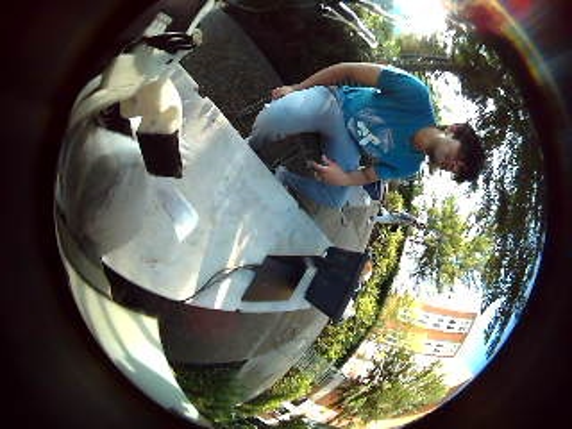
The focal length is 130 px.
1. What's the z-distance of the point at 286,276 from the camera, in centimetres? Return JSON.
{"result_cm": 63.3}
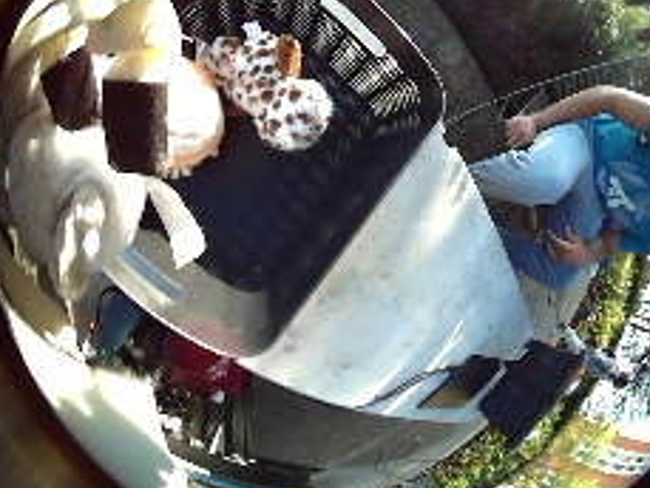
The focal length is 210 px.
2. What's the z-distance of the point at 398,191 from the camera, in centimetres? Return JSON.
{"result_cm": 33.7}
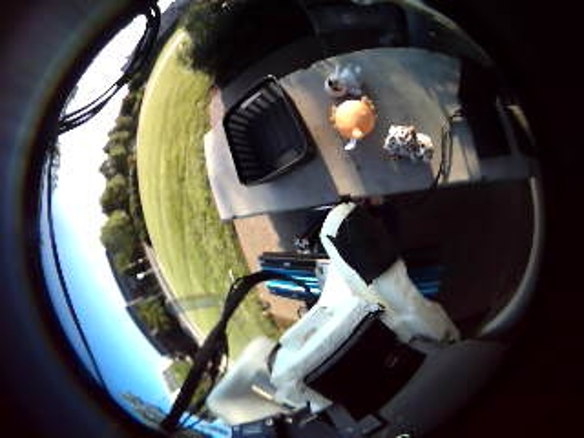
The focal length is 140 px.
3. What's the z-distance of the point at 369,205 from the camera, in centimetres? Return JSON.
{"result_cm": 57.2}
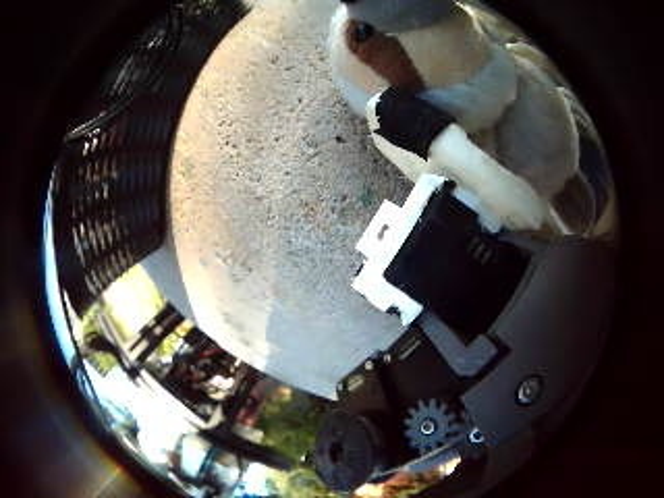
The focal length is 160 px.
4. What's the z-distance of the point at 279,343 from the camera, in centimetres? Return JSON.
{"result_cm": 15.7}
